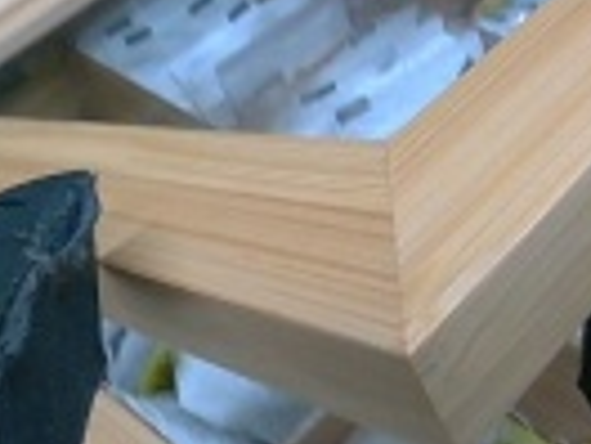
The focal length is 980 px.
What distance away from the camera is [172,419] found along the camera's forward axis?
21.3 centimetres

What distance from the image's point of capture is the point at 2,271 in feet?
0.286

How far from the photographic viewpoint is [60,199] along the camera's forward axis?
10.2cm

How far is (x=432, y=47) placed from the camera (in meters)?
0.257

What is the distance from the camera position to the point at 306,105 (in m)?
0.244

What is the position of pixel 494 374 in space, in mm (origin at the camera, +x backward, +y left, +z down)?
(-88, -18, 14)

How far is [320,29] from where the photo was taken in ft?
0.915

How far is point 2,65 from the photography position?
0.272 m

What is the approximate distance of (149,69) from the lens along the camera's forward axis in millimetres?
283

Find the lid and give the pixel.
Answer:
[387, 213]
